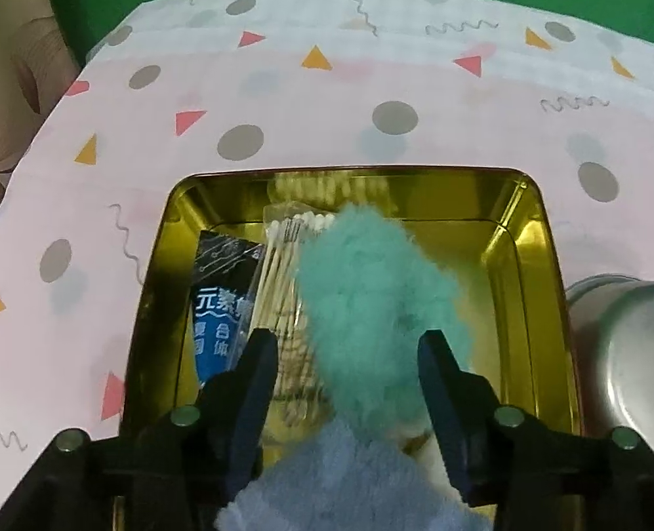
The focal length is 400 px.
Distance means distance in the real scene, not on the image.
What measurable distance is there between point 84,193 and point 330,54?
21.5cm

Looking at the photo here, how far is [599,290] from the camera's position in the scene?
0.170 meters

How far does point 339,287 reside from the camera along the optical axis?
0.127 metres

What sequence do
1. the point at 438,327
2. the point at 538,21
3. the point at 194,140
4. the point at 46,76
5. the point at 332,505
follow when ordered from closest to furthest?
the point at 332,505 → the point at 438,327 → the point at 194,140 → the point at 538,21 → the point at 46,76

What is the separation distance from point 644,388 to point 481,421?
115mm

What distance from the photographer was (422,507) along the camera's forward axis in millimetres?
118

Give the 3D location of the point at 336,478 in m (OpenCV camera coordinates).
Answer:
(0.002, 0.067, 0.114)

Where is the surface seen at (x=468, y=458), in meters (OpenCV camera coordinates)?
(0.027, 0.039, 0.070)

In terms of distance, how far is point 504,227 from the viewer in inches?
7.69

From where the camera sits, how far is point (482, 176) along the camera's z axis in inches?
6.71

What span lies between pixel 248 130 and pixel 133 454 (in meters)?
0.225

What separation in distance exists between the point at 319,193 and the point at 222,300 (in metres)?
0.069

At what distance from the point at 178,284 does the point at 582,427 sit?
185 mm

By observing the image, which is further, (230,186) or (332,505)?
(230,186)

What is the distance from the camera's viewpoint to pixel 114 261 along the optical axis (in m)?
0.223

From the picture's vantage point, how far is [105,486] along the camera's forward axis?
69 mm

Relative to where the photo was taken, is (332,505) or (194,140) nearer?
(332,505)

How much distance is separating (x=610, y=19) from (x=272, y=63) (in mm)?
349

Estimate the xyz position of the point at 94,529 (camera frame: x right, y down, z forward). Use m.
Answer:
(-0.044, 0.051, 0.054)

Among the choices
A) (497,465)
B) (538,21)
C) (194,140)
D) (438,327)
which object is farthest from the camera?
(538,21)

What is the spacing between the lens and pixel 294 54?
28.8cm

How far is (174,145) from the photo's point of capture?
25.7 centimetres

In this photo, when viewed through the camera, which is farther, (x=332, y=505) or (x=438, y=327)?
(x=438, y=327)
